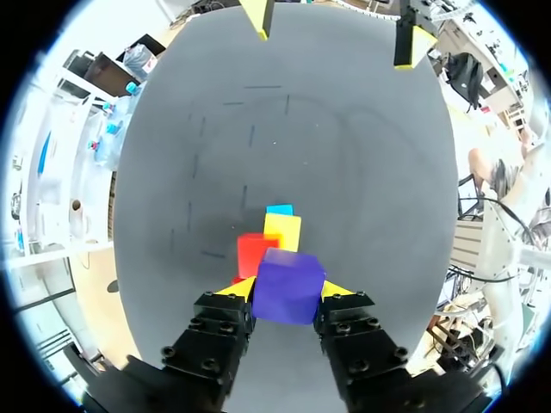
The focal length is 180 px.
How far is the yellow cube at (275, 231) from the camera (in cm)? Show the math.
Real size ≈ 3.0 cm
Opposite edges: (263, 230), (298, 234)
Apparent size = sqrt((298 - 263)^2 + (234 - 230)^2) = 35 px
Depth = focal length * real size / apparent size = 180 * 3.0 / 35 = 15.4 cm
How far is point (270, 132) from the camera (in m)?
0.241
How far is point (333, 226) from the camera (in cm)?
23.7
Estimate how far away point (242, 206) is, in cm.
24.3
